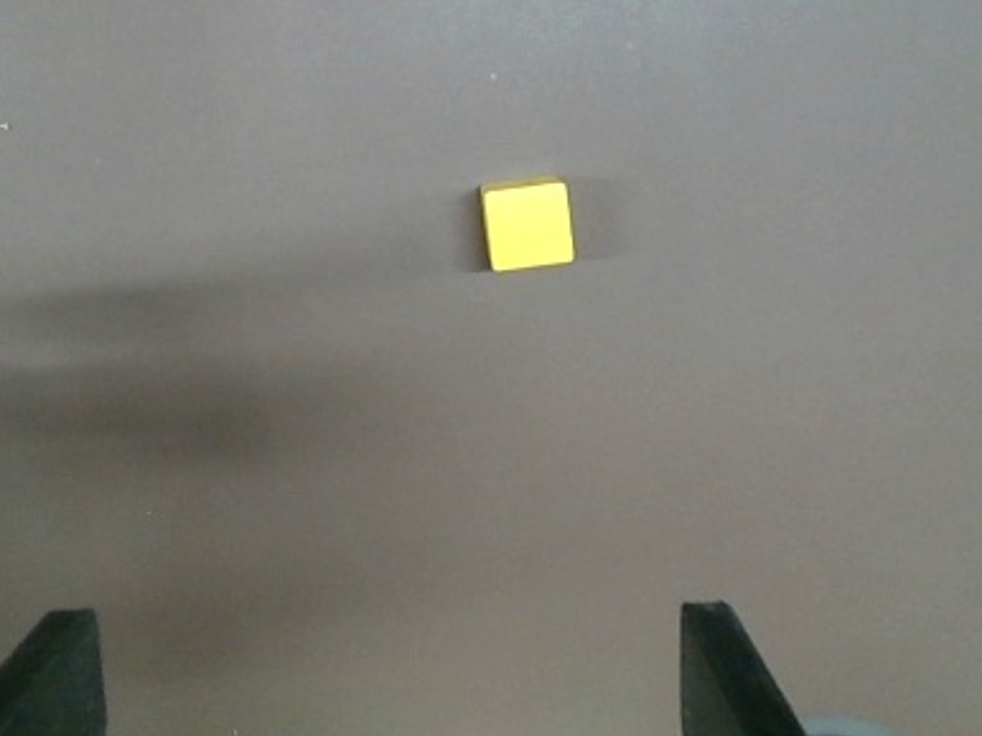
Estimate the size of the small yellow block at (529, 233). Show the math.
Real size ≈ 5.2 cm
Endpoints: (523, 182), (533, 266)
Size in the image = √((533 − 523)² + (266 − 182)²) = 85 px
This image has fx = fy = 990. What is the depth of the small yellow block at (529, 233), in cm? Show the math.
Depth = focal length × real size ÷ size in the image = 990 × 5.2 ÷ 85 = 60.6 cm
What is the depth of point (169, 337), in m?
0.657
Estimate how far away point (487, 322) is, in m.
0.657
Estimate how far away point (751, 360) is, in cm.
66.3
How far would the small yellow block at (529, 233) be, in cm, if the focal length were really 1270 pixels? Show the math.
Depth = focal length × real size ÷ size in the image = 1270 × 5.2 ÷ 85 = 77.7 cm
